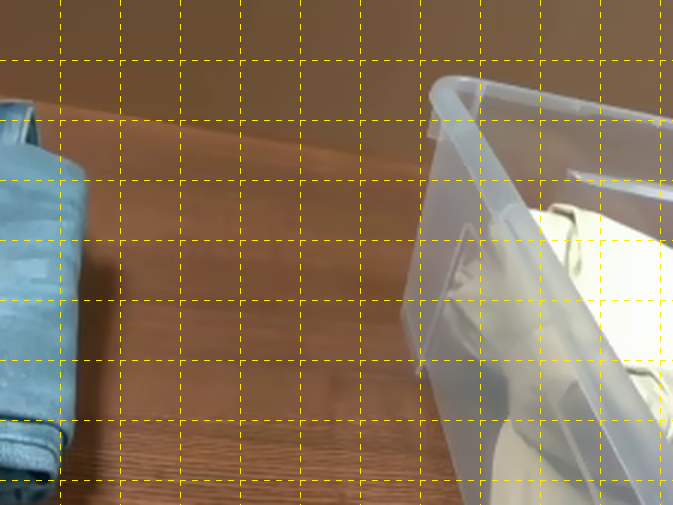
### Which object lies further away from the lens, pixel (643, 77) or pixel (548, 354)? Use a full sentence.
Between pixel (643, 77) and pixel (548, 354), the object deeper in the scene is pixel (643, 77).

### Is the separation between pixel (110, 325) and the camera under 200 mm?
Nope.

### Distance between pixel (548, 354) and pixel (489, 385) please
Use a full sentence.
A string stretched from pixel (548, 354) to pixel (489, 385) would measure 65 mm.

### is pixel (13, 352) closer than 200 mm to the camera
Nope.

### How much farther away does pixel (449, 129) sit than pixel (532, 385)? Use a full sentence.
With pixel (532, 385) set to zero depth, pixel (449, 129) sits at 92 mm.

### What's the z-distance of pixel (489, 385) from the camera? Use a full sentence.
Along the camera's viewing axis, pixel (489, 385) is 309 mm out.

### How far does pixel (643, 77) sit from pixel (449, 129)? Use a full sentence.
The 3D distance between pixel (449, 129) and pixel (643, 77) comes to 339 mm.

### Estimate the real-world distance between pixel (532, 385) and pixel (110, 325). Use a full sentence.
From pixel (532, 385) to pixel (110, 325) it is 218 mm.

